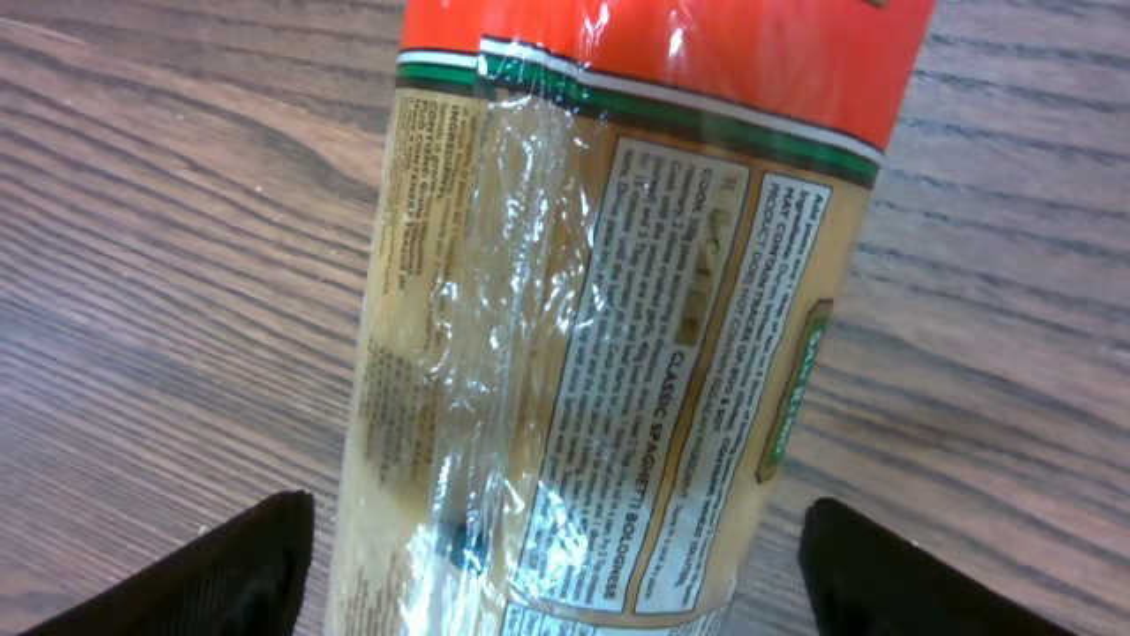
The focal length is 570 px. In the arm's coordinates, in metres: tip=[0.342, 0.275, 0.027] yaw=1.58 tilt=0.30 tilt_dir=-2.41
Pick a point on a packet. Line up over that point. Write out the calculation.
Packet: at (638, 140)
Where the gripper would land: (590, 444)
Gap right in the picture ~ 0.013 m
Gap up in the picture ~ 0.060 m
Picture right, in the arm's axes = (cos(yaw), sin(yaw)) = (cos(1.58), sin(1.58)) = (-0.009, 1.000)
Picture up, in the arm's axes = (-sin(yaw), cos(yaw)) = (-1.000, -0.009)
Move = gap right * picture right + gap up * picture up = 0.013 * (-0.009, 1.000) + 0.060 * (-1.000, -0.009) = (-0.060, 0.012) m
New position = tip + move = (0.342, 0.275) + (-0.060, 0.012) = (0.282, 0.287) m
Distance to move = sqrt((-0.060)**2 + 0.012**2) = 0.061 m
Already lined up (within 0.02 m)? 0.061 >= 0.02, so no
